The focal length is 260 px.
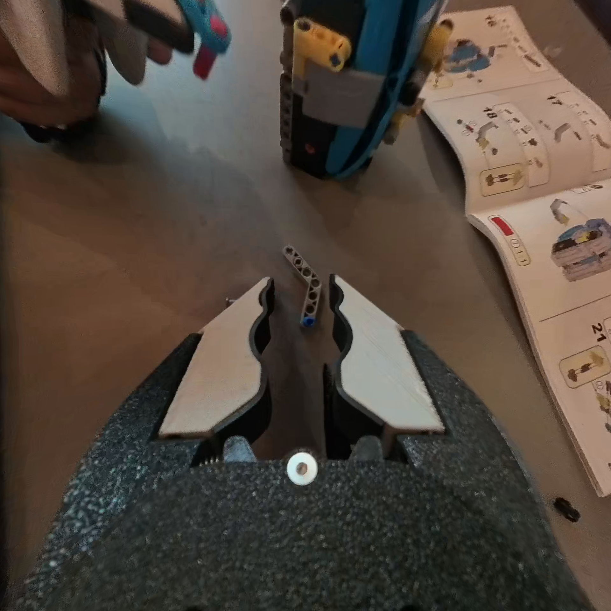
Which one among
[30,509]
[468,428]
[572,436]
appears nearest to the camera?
[468,428]

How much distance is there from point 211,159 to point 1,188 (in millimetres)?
125

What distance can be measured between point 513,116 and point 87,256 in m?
0.30

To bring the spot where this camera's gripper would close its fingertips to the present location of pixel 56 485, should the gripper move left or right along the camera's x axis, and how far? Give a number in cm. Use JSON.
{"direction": "left", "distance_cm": 12.2}

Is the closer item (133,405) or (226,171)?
(133,405)

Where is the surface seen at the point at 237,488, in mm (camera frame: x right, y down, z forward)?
(-13, 35, 49)

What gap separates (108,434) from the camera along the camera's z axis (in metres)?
0.06

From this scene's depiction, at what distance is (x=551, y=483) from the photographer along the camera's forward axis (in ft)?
0.49

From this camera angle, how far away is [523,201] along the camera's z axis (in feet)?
0.60

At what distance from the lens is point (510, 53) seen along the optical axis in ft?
0.70

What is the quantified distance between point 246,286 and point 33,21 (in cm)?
11.7

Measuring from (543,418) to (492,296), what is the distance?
0.08 m

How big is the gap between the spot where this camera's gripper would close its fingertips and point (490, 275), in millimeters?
128

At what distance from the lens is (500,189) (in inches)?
7.02

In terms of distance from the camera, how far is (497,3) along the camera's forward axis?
0.759 ft

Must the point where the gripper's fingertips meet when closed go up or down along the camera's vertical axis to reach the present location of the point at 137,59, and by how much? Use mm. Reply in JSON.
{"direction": "up", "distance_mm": 84}

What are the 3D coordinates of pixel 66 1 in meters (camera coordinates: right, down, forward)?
(-0.096, -0.121, 0.102)

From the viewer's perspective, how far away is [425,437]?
62 millimetres

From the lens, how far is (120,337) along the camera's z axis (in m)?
0.14

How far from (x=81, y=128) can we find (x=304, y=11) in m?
0.16

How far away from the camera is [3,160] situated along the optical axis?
0.523 feet

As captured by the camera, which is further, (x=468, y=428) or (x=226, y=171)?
(x=226, y=171)

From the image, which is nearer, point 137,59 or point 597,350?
point 137,59

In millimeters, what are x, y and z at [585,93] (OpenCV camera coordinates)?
(237, -180, 218)

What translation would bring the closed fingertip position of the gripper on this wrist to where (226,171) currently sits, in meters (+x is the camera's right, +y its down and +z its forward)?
(-0.052, -0.075, 0.020)

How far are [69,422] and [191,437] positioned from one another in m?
0.12

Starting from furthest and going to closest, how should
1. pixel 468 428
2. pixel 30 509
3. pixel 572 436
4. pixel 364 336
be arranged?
pixel 572 436, pixel 30 509, pixel 364 336, pixel 468 428
